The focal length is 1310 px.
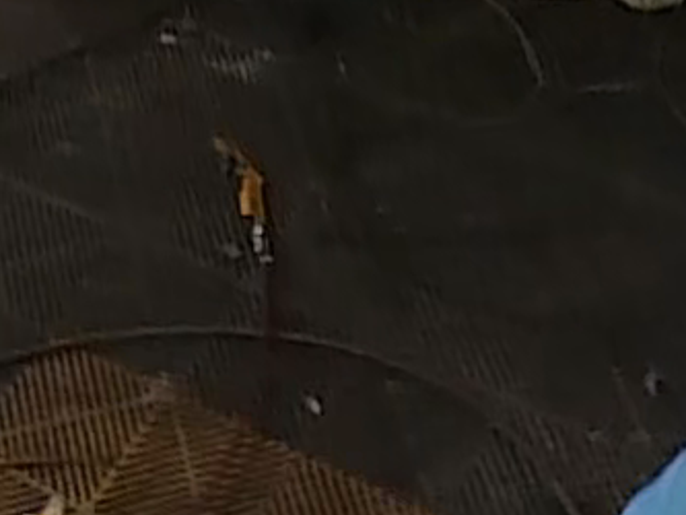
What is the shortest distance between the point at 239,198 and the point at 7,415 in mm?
452

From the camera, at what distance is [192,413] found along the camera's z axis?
1691 mm

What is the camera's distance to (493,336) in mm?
1867

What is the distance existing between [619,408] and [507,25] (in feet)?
2.028

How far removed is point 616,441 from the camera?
1632 millimetres

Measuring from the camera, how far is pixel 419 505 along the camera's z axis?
5.218 feet

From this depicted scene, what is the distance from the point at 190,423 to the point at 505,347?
1.563 feet

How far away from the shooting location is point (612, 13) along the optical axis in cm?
203.1

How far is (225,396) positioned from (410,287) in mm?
324

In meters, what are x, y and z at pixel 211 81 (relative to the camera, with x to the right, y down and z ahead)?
(-0.194, -0.257, 1.951)

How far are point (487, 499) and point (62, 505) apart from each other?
0.526 meters

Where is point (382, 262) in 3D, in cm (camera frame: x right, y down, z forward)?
(5.4, 0.8, 184.6)

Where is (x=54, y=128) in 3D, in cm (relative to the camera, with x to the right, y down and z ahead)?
(-42.1, -18.7, 192.5)

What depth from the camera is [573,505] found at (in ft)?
5.289

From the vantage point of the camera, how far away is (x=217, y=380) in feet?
5.587

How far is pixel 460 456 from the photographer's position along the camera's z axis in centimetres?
163.0

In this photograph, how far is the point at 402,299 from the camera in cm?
184.8

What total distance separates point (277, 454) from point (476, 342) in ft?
1.220
